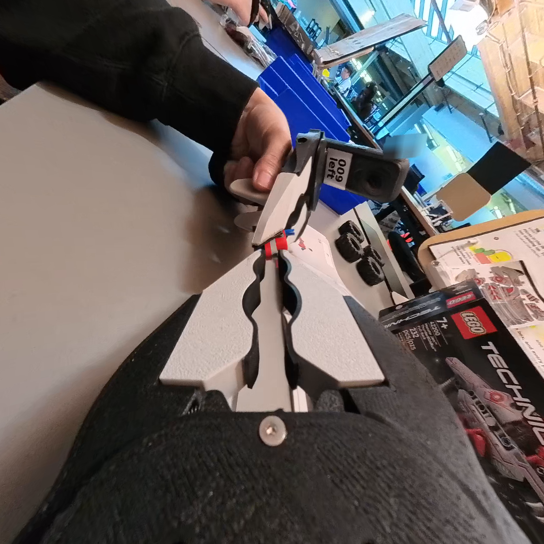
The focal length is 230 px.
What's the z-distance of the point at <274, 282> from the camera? Maybe 25.1 cm.
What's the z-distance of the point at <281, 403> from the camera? Maybe 18.0 cm.
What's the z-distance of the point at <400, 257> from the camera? Maybe 223.4 cm.
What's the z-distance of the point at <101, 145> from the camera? Maybe 19.0 cm.
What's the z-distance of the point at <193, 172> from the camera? Maybe 25.5 cm.
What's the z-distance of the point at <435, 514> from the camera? Maybe 3.9 cm.
